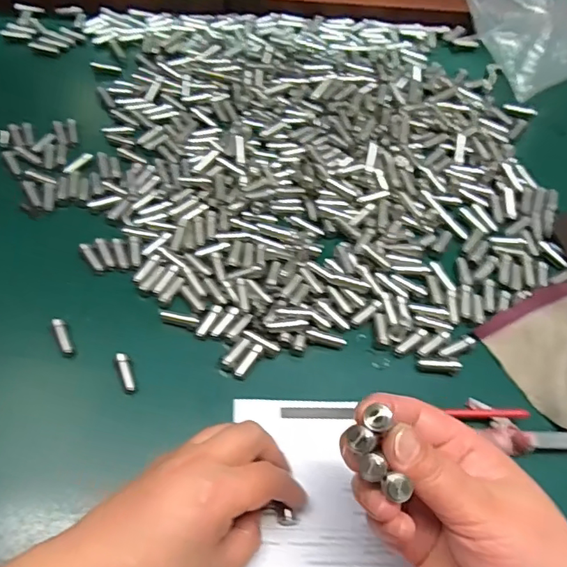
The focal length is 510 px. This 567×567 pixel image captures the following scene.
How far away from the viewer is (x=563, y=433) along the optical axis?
35.3cm

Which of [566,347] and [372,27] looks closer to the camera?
[566,347]

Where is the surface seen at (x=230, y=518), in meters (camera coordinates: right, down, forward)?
(-0.027, 0.117, 0.245)

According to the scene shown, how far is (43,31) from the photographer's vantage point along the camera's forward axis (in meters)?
0.532

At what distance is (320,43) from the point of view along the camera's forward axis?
574 mm

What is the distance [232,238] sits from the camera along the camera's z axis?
410 millimetres

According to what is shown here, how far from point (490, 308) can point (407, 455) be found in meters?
0.218

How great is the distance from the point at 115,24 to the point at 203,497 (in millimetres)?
514

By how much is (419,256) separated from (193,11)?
1.242ft

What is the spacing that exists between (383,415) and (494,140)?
37.5 centimetres

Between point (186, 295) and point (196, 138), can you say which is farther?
point (196, 138)

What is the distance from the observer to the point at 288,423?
337 millimetres

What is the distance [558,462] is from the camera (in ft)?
1.148

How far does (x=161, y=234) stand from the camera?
0.401 meters

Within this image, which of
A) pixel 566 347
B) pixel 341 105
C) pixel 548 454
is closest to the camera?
pixel 548 454

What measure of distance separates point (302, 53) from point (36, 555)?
0.490m

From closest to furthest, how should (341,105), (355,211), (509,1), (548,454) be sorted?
(548,454) < (355,211) < (341,105) < (509,1)

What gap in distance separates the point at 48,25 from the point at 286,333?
437 mm

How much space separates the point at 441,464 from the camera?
0.735 ft

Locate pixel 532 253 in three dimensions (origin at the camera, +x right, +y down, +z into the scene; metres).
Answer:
(0.194, -0.022, 0.443)

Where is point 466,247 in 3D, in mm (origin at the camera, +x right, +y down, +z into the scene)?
(144, -27, 441)

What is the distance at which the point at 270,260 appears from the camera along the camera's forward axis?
1.323 feet

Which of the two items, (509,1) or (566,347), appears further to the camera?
(509,1)
